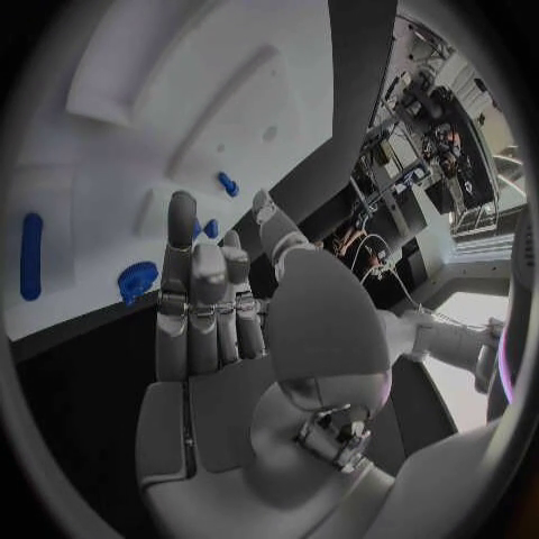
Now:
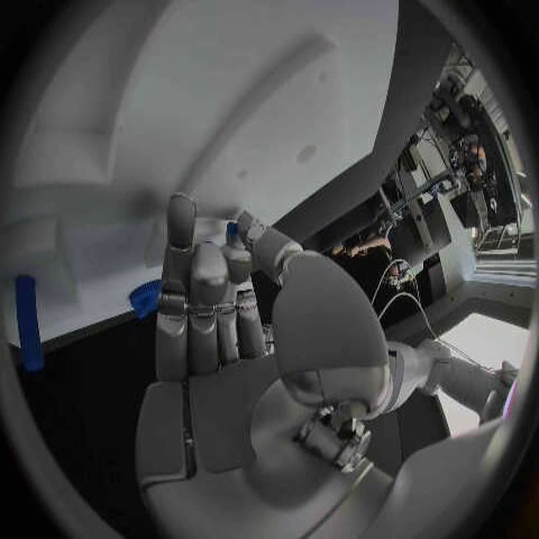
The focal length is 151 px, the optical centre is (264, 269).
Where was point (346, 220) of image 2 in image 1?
[324, 218]
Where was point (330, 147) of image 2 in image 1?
[290, 129]
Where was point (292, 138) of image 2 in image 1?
[256, 120]
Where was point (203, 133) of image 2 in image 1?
[192, 114]
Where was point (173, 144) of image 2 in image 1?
[171, 121]
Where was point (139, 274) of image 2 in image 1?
[129, 252]
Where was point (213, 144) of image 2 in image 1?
[199, 123]
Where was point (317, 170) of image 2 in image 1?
[282, 151]
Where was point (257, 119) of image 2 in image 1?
[230, 104]
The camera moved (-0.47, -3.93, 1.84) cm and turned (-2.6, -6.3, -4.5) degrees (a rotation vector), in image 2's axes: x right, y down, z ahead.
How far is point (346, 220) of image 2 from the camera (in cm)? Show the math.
In image 1: (324, 218)
Lens distortion: too large to triangulate
Depth ≈ 131.1 cm
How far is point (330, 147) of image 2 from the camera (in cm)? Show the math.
In image 1: (290, 129)
Lens distortion: too large to triangulate
Depth ≈ 10.4 cm
